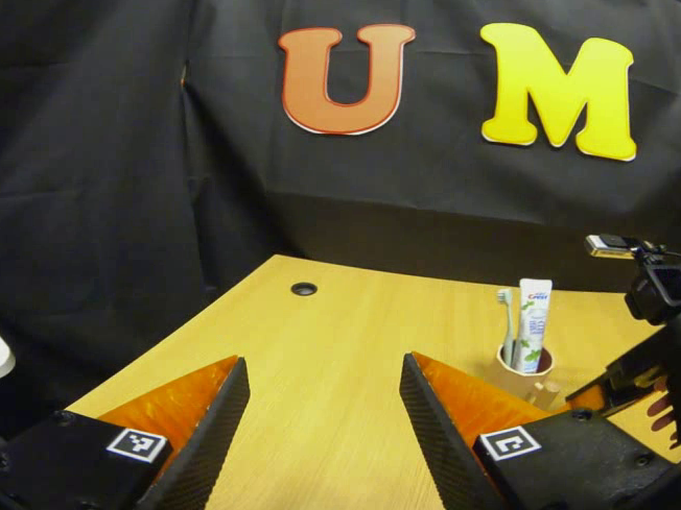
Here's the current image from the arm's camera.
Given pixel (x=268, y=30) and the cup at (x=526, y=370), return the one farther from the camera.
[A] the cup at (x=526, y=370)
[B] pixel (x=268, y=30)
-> B
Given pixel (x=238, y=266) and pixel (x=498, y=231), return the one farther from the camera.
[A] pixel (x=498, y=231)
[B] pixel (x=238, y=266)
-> B
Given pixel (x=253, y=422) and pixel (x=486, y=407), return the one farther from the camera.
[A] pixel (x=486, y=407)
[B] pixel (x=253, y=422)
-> B
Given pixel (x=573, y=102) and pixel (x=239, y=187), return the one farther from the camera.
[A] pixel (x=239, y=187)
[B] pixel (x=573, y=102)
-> A
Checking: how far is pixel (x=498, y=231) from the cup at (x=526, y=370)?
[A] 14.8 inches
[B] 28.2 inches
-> A
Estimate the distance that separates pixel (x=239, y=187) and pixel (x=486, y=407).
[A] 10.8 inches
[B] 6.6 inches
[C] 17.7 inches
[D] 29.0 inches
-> D
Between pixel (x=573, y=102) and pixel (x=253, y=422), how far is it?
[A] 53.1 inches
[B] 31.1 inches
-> B
